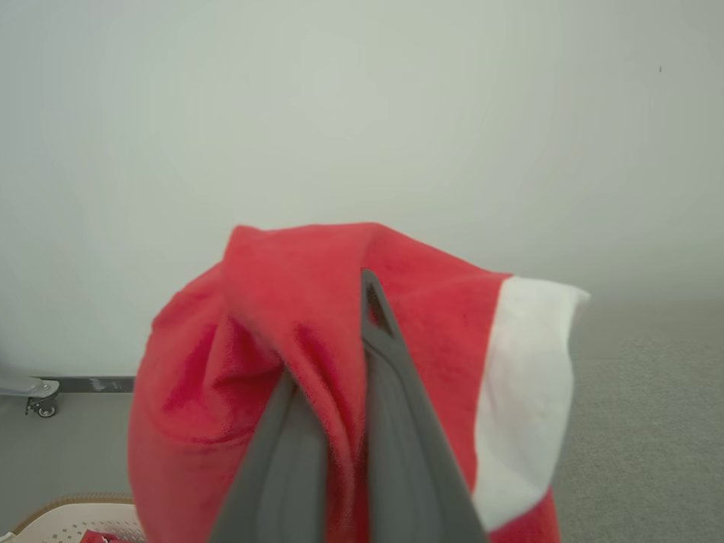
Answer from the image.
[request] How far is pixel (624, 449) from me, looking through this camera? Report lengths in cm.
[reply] 49.2 cm
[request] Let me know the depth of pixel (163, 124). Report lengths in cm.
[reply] 52.9 cm
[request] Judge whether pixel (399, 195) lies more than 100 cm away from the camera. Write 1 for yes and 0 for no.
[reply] 0
